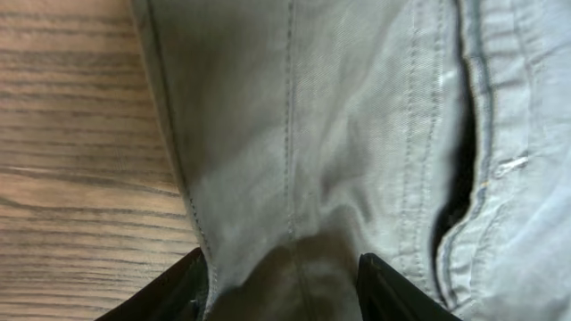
Q1. In this image, how far are the gripper's fingertips from the shorts seen at x=356, y=116? Round it.
A1. I'd put it at 6 centimetres.

Q2. Exercise: find the lateral displacement from the fingertips to the slit pocket seen at x=459, y=179. Round it.
A2. Something like 7 centimetres right.

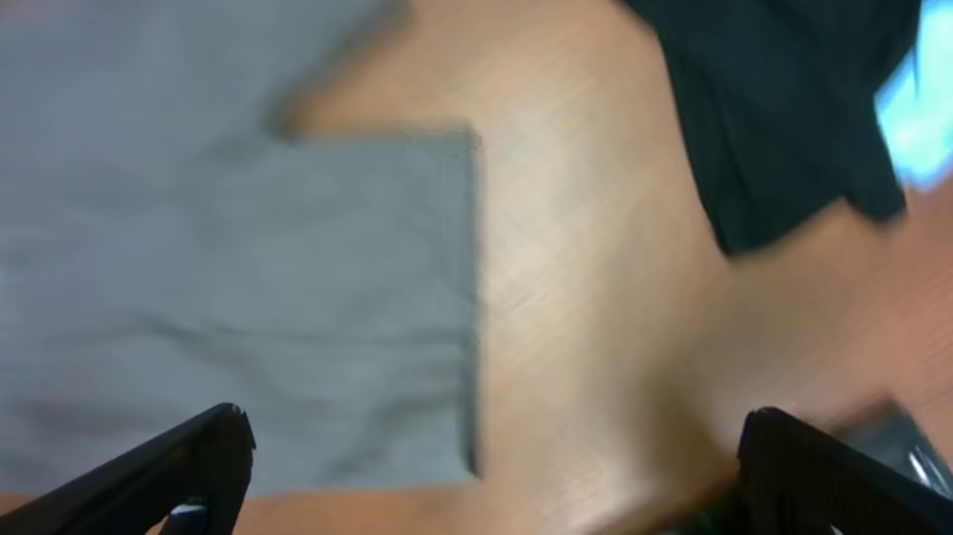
Q3. In this image, how far are the gripper's fingertips from the black T-shirt seen at x=792, y=86? Round it.
A3. I'd put it at 35 centimetres.

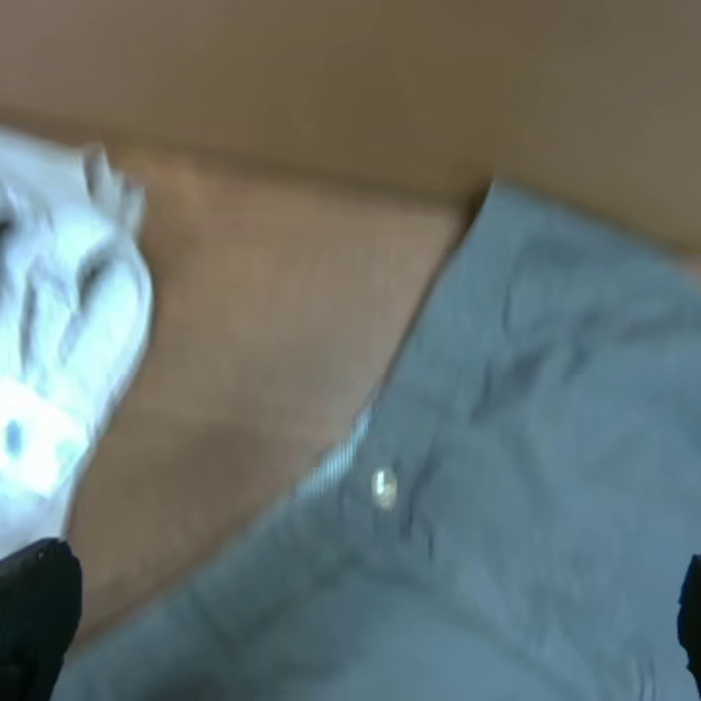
Q4. In this image, how far are the gripper's fingertips from the small shiny button seen at x=382, y=485? Round it.
A4. I'd put it at 28 centimetres.

